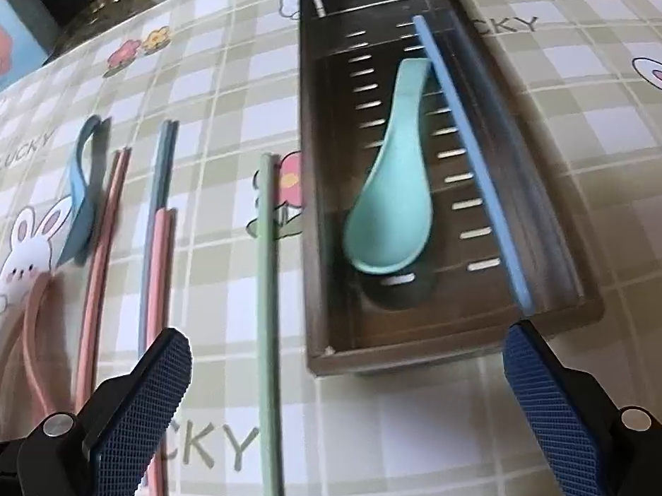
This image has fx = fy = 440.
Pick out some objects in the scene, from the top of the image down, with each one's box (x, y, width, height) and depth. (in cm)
blue chopstick: [413, 15, 121, 302]; 18.6 cm
mint green spoon: [343, 59, 89, 217]; 18.4 cm
blue spoon: [57, 114, 45, 153]; 22.4 cm
blue chopstick: [138, 120, 40, 238]; 25.8 cm
pink chopstick: [74, 148, 57, 263]; 19.8 cm

